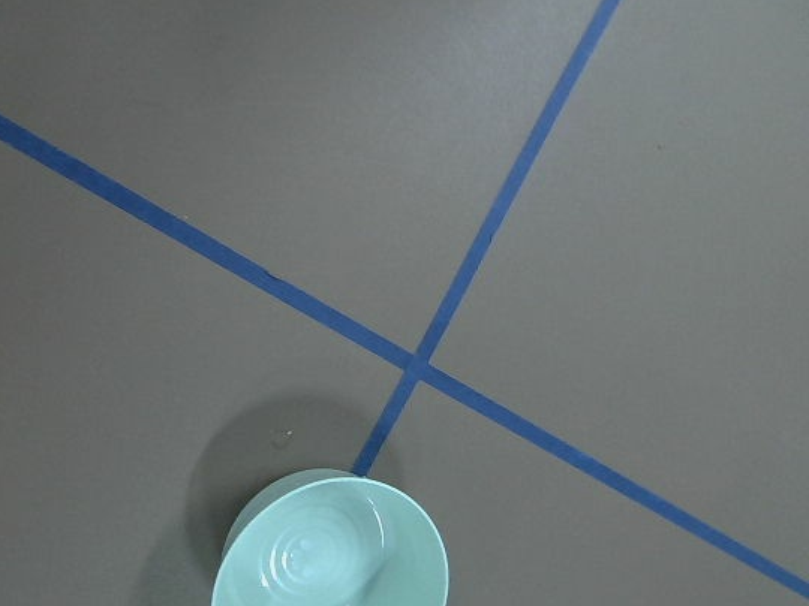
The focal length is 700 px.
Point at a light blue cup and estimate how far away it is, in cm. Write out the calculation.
Pixel: (334, 560)
Opposite edges: (223, 556), (445, 556)
Size in the image = 445 - 223 = 222 px
Actual size ≈ 11.3 cm
Distance = focal length * actual size / size in the image = 700 * 11.3 / 222 = 35.6 cm
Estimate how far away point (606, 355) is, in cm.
41.9
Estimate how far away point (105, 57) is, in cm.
32.9
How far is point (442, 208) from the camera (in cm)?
38.2
